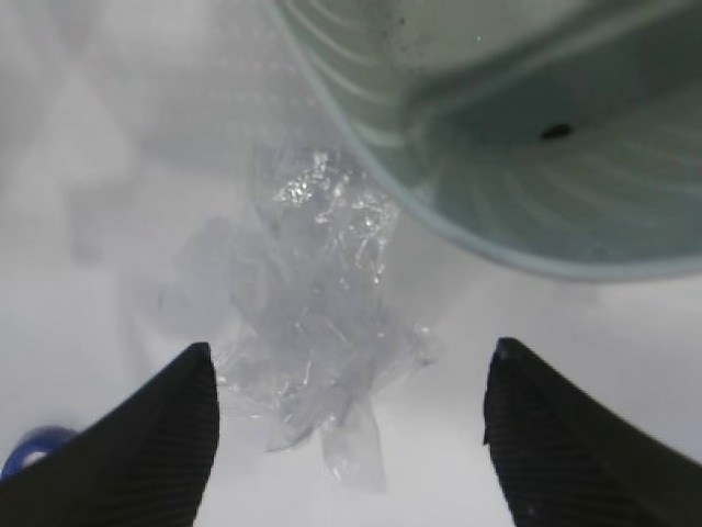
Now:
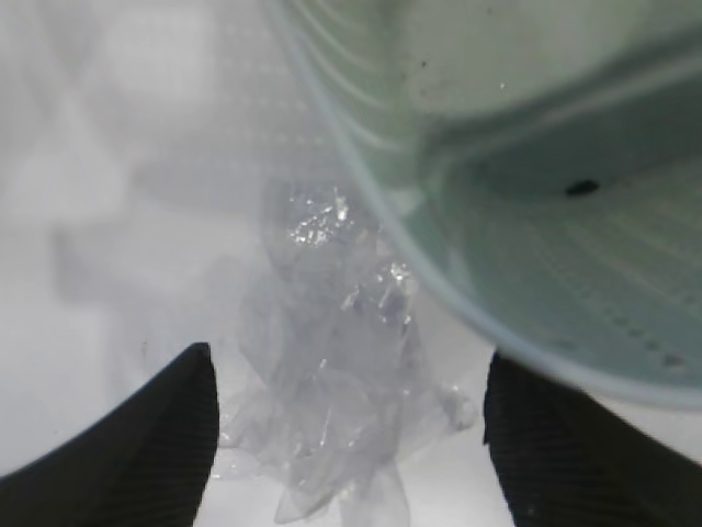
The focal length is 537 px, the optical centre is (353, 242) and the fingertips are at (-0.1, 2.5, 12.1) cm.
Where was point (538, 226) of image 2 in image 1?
[510, 169]
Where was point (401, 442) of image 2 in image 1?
[375, 378]
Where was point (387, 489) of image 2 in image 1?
[362, 419]
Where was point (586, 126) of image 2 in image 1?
[560, 73]
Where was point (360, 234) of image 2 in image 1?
[339, 191]
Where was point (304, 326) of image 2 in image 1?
[288, 278]
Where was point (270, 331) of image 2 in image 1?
[257, 282]
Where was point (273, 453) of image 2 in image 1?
[263, 391]
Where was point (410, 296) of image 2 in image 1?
[385, 245]
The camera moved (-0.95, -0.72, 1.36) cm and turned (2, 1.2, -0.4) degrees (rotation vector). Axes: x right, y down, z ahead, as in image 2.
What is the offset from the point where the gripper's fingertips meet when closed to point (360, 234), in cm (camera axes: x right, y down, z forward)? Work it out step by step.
Match in image 1: (339, 191)
Lens distortion: small
With the camera's turn undone = (339, 191) rotated by (-2, -1.2, 0.4) degrees = (328, 210)
Disparity in x = 328 - 360 = -32 px
Pixels from centre = 328 - 353 = -25 px
Depth = (focal length · move right - pixels from centre · move ahead) / disparity = (537 · (-0.95) - (-25) · 1.36) / (-32) = (-510.15 - (-34)) / (-32) = -476.15 / (-32) = 14.9 cm
Right of the camera = (x - centre x) · depth / focal length = (360 - 353) · 14.9 / 537 = 0.2 cm
Down from the camera = (y - centre y) · depth / focal length = (234 - 242) · 14.9 / 537 = -0.2 cm
Offset = (right, down, depth) - fingertips = (0.2, -0.2, 14.9) - (-0.1, 2.5, 12.1) = (0.3, -2.7, 2.8) cm
If I closed now, would that point be between the fingertips? no
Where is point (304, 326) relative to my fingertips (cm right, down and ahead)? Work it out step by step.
Match in image 1: (288, 278)
Lens distortion: small
With the camera's turn undone = (288, 278) rotated by (-2, -1.2, 0.4) degrees = (276, 297)
Disparity in y = 297 - 326 = -29 px
Pixels from centre = 297 - 242 = 55 px
Depth = (focal length · move down - pixels from centre · move ahead) / disparity = (537 · (-0.72) - 55 · 1.36) / (-29) = (-386.64 - 74.8) / (-29) = -461.44 / (-29) = 15.9 cm
Right of the camera = (x - centre x) · depth / focal length = (304 - 353) · 15.9 / 537 = -1.5 cm
Down from the camera = (y - centre y) · depth / focal length = (326 - 242) · 15.9 / 537 = 2.5 cm
Offset = (right, down, depth) - fingertips = (-1.5, 2.5, 15.9) - (-0.1, 2.5, 12.1) = (-1.4, 0.0, 3.8) cm
If I closed now, would that point be between the fingertips? no
